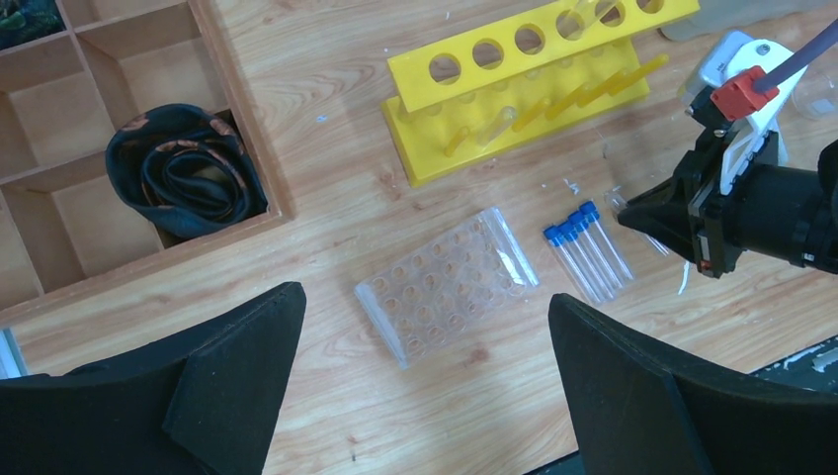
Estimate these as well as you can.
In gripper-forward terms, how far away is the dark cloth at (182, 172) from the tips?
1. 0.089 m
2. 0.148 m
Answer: 2
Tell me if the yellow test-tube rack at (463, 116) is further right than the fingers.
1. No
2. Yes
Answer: 2
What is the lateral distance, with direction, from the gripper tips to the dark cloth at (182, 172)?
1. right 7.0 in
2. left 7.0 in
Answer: 2
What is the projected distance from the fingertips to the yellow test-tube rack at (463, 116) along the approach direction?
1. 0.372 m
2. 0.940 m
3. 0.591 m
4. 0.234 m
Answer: 4
